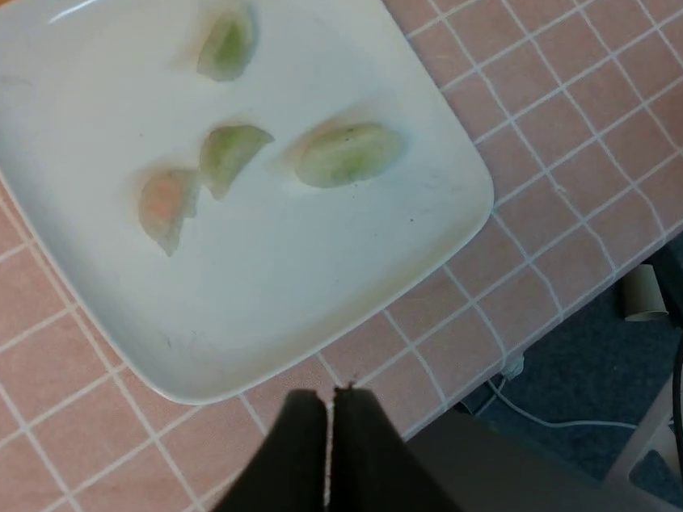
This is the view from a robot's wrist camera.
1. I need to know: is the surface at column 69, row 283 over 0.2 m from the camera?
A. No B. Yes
B
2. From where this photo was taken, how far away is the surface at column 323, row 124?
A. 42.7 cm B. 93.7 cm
A
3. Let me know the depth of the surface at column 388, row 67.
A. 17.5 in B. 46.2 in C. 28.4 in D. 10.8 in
A
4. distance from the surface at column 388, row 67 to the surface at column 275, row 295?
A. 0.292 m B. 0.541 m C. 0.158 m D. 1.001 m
C
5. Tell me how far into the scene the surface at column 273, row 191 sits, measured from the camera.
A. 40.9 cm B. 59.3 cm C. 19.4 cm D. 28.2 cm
A
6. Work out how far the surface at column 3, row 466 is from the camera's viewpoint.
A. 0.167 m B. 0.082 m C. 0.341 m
C
